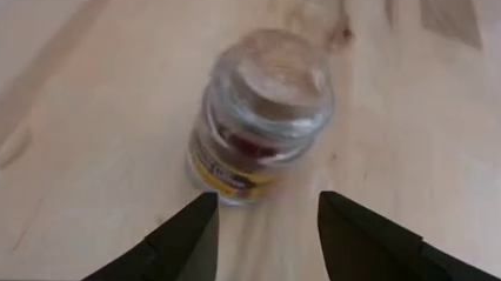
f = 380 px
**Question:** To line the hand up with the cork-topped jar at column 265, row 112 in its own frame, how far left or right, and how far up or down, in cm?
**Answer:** right: 0.2 cm / up: 2.6 cm

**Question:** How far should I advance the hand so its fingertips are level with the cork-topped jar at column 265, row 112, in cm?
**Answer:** 1.1 cm

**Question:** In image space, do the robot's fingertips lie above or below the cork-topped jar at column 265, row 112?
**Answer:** below

